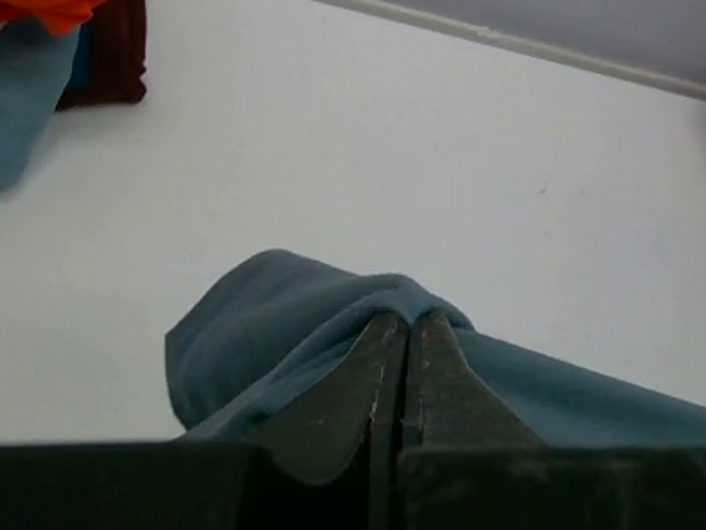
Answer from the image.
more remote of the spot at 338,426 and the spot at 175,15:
The spot at 175,15.
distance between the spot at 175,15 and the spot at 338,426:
26.2 inches.
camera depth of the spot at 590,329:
23.8 inches.
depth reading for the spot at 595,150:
28.4 inches.
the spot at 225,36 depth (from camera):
26.7 inches.
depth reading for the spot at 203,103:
24.9 inches.
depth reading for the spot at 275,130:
25.0 inches.
